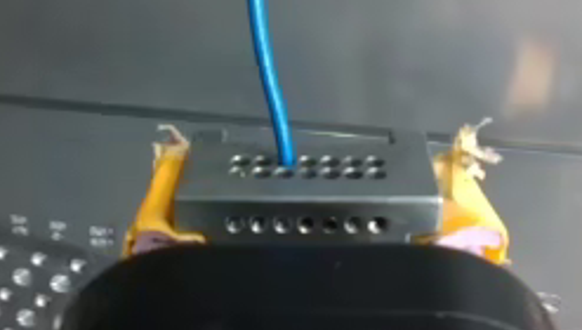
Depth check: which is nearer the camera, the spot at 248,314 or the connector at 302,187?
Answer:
spot at 248,314
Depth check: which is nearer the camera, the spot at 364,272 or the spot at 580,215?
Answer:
spot at 364,272
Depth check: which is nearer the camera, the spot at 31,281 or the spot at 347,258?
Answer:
spot at 347,258
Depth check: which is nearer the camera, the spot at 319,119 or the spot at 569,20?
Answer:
spot at 569,20
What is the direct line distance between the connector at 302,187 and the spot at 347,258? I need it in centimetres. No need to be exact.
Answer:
3
